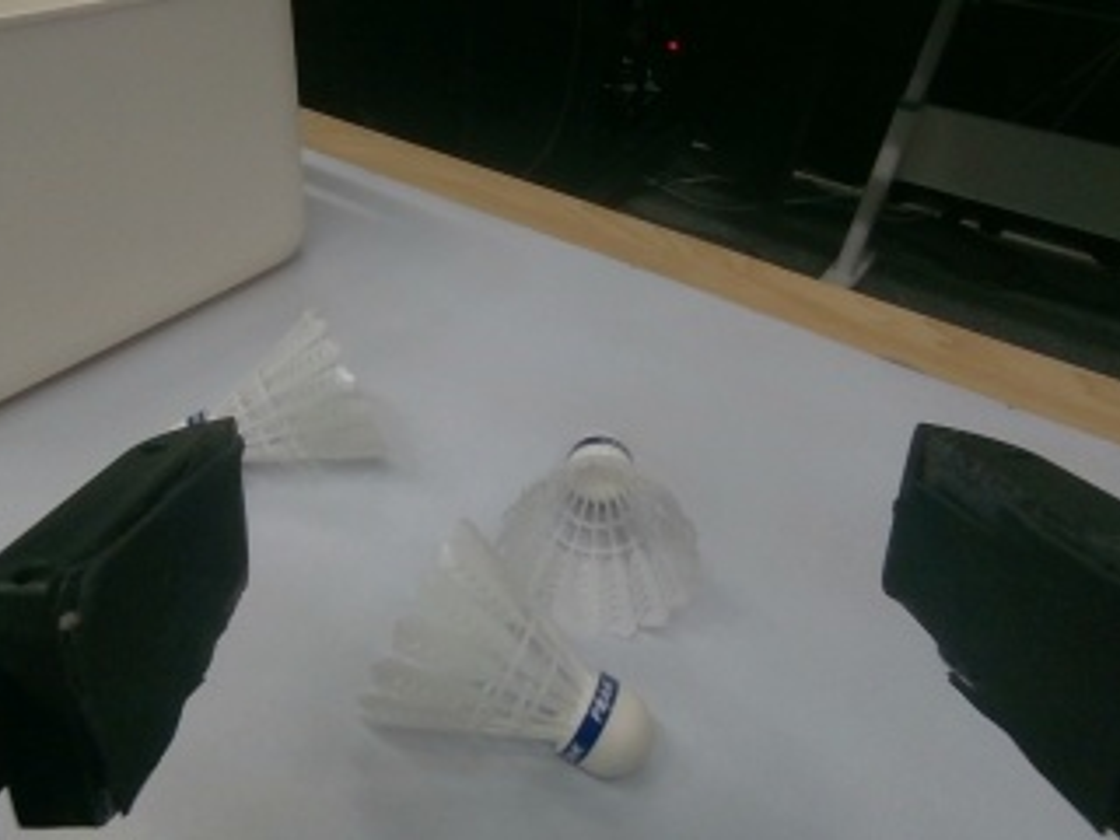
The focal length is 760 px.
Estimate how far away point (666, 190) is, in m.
2.012
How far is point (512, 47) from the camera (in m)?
1.490
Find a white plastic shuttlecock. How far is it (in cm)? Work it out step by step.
Pixel: (596, 544)
Opposite edges: (540, 483), (666, 619)
Apparent size = sqrt((666 - 540)^2 + (619 - 483)^2) = 185 px
Actual size ≈ 6.5 cm
Depth = focal length * actual size / apparent size = 760 * 6.5 / 185 = 26.7 cm
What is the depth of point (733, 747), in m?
0.231
